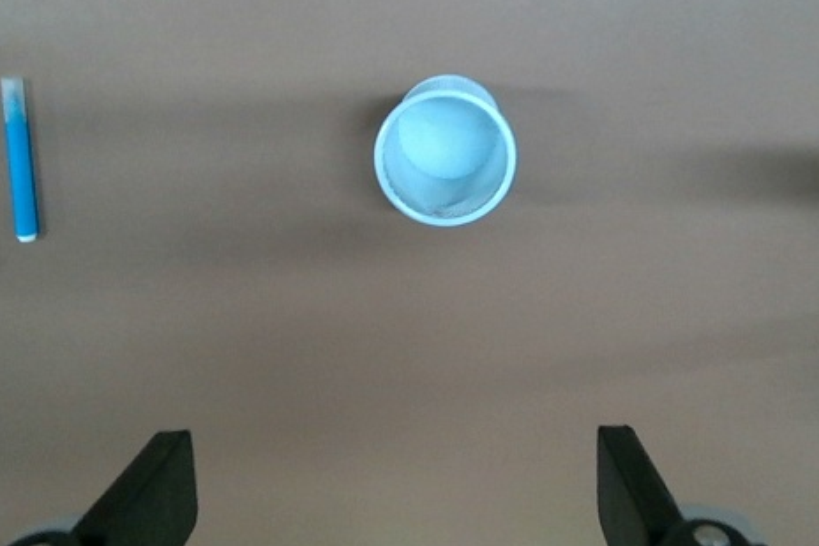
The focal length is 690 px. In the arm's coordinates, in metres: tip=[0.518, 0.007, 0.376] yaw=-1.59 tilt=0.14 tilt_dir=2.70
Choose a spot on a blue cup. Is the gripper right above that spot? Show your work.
Blue cup: at (443, 144)
Where the gripper would land: (451, 148)
Error right in the image ≈ -0.005 m
Error up in the image ≈ 0.004 m
Image right, in the arm's axes = (cos(yaw), sin(yaw)) = (cos(-1.59), sin(-1.59)) = (-0.019, -1.000)
Image up, in the arm's axes = (-sin(yaw), cos(yaw)) = (1.000, -0.019)
Move = error right × image right + error up × image up = -0.005 × (-0.019, -1.000) + 0.004 × (1.000, -0.019) = (0.004, 0.005) m
Goal = tip + move = (0.518, 0.007) + (0.004, 0.005) = (0.522, 0.012) m
Length of the move = √(0.004² + 0.005²) = 0.006 m
Lined up (within 0.02 m)? 0.006 < 0.02, so yes
